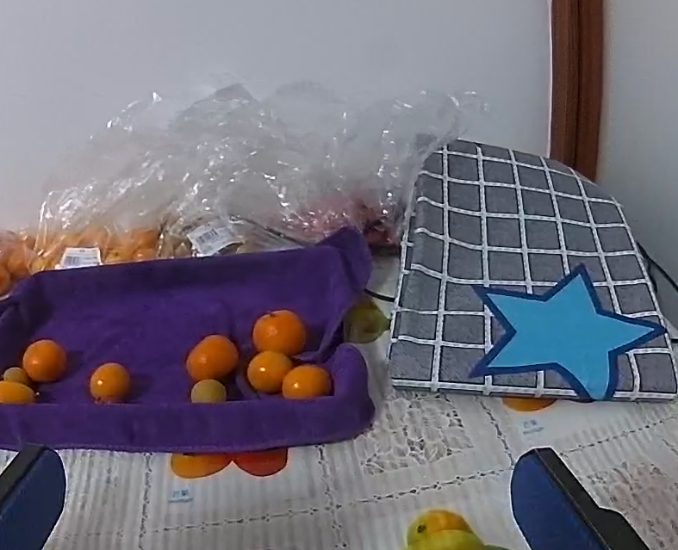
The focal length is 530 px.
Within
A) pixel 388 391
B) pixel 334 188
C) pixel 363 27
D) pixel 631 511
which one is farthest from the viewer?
pixel 363 27

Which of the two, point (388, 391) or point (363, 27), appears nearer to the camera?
point (388, 391)

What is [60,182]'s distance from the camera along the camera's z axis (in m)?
0.572

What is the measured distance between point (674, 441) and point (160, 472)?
1.224 ft

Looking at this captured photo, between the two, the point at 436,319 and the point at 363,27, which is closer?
the point at 436,319

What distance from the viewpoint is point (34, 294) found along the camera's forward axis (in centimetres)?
48.8

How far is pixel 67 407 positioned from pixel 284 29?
1.576 feet

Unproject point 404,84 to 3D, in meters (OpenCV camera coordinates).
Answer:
(0.087, -0.242, 0.646)

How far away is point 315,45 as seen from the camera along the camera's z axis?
1.976ft

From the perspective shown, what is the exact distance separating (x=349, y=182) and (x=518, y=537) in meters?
0.359

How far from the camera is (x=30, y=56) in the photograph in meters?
0.530

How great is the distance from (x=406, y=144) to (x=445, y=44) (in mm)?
226

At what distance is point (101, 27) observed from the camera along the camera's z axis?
536mm

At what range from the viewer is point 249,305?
492 millimetres

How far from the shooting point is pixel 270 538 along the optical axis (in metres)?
0.290

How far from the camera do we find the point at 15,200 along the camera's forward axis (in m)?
0.611

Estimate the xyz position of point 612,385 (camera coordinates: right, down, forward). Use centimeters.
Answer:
(20.4, 7.8, 35.1)
